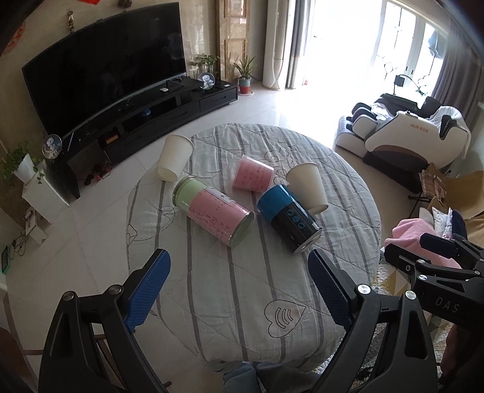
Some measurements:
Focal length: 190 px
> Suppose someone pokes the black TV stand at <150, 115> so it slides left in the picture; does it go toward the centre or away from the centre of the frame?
Away from the centre
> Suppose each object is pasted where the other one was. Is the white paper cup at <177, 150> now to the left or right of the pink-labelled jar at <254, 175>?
Right
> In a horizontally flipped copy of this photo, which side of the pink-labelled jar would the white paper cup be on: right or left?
Right
